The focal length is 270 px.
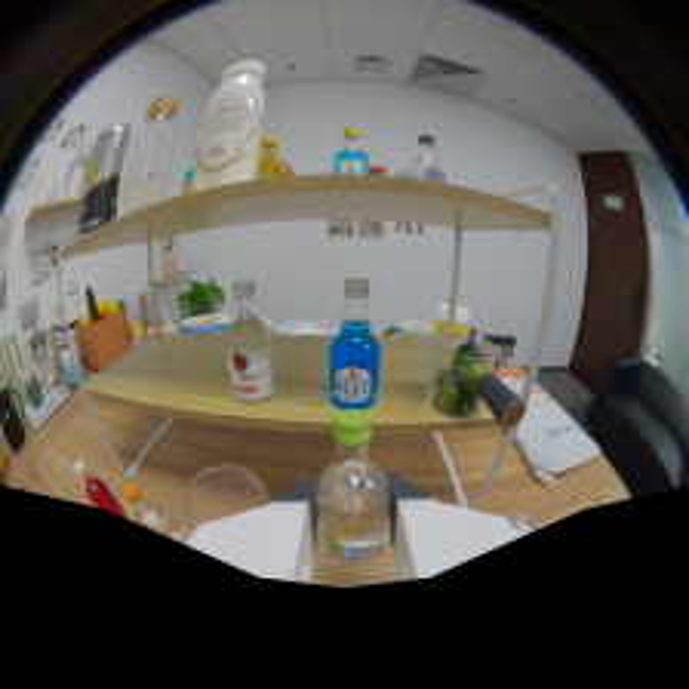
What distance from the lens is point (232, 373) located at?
0.668 feet

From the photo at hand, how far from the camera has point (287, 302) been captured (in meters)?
2.016

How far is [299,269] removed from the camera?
75.63 inches

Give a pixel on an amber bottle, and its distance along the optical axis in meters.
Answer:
(272, 155), 0.238 meters

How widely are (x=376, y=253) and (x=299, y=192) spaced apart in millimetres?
1852

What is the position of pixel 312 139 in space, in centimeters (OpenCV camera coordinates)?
(-24.4, -155.2, 155.9)

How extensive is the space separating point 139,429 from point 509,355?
886 millimetres

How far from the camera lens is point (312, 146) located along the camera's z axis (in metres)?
1.579

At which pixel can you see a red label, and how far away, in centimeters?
(250, 355), 19.6 centimeters

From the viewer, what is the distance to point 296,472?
1.098 feet

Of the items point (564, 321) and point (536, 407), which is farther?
point (564, 321)

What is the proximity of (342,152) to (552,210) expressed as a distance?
209 mm

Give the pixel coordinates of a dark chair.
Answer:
[638, 422]

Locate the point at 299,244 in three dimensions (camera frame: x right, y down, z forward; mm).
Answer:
(-328, -748, 1856)

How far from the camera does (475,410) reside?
0.196 m

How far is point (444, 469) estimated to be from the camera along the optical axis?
33.6 centimetres

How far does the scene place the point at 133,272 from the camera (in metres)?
1.022

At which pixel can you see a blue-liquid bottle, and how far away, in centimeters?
(355,361), 19.4 centimeters

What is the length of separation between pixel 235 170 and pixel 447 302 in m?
2.065

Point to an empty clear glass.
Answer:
(229, 493)

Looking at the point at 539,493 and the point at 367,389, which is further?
the point at 539,493

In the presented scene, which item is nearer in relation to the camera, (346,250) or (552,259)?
(552,259)

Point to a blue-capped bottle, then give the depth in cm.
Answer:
[352,152], 22.6 cm
